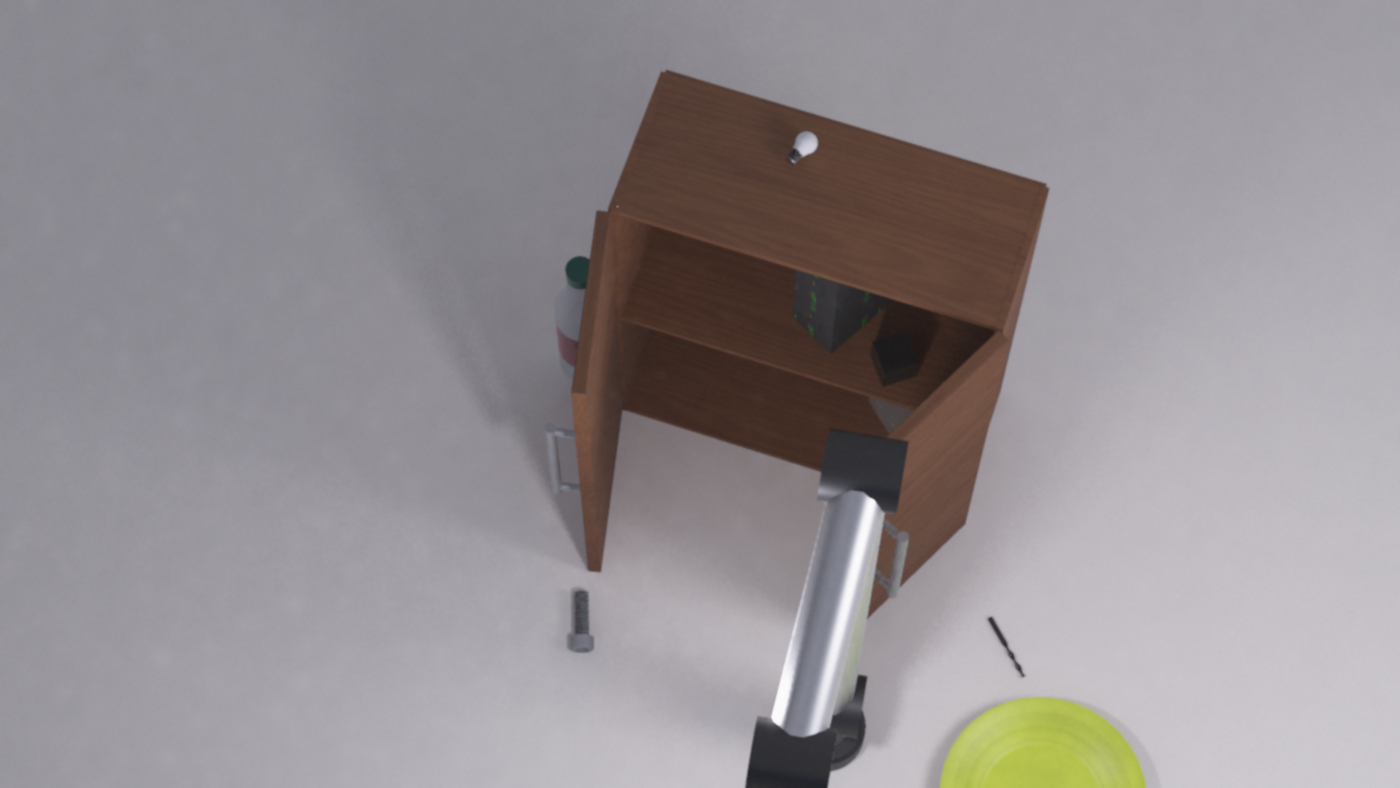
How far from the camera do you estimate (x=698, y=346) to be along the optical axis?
335.5 cm

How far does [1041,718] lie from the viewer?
3.188m

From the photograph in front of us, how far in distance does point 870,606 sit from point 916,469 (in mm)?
331

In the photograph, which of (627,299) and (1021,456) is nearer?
(627,299)

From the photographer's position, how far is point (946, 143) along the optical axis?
345.9 cm

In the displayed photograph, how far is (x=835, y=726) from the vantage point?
3.065 meters

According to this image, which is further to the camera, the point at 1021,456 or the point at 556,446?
the point at 1021,456

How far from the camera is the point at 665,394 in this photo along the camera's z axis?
333.3 cm

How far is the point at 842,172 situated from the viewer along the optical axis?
2891mm

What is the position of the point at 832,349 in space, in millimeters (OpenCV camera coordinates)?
(132, -44, 3076)

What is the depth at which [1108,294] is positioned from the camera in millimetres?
3388

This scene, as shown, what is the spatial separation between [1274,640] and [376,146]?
1126mm

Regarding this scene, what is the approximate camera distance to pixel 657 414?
3.324 m

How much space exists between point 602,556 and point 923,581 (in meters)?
0.341

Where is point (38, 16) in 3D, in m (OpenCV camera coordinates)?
(-0.755, -0.431, 3.518)

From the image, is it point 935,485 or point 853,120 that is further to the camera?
point 853,120

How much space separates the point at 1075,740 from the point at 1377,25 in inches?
36.61
